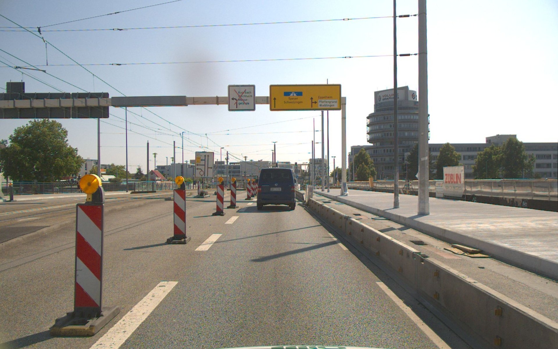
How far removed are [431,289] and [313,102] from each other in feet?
109

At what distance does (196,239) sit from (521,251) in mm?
7084

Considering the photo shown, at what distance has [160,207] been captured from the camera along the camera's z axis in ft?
76.4

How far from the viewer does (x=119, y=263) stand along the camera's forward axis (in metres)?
8.15

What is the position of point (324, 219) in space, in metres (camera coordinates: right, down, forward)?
(1.50, 1.65, 17.03)

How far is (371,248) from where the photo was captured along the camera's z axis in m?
9.08

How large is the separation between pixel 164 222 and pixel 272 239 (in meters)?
5.92

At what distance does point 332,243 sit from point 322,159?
160 feet

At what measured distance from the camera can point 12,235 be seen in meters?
10.9

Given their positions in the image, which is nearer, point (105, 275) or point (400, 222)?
point (105, 275)

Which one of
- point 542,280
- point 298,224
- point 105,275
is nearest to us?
point 105,275

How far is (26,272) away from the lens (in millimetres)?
7297

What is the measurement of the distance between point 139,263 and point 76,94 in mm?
34965

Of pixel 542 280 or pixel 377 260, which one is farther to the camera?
pixel 377 260

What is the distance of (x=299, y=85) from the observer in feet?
125

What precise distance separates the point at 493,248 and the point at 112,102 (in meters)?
34.5

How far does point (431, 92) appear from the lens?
54.9ft

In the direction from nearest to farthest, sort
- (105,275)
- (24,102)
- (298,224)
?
(105,275) < (298,224) < (24,102)

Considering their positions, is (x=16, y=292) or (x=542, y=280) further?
(x=542, y=280)

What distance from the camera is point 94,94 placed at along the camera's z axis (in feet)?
128

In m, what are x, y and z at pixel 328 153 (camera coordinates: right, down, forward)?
(5.08, -1.99, 52.70)

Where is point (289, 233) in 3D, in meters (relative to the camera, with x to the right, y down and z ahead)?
(0.15, 1.61, 12.75)

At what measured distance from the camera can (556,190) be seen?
18.0 metres
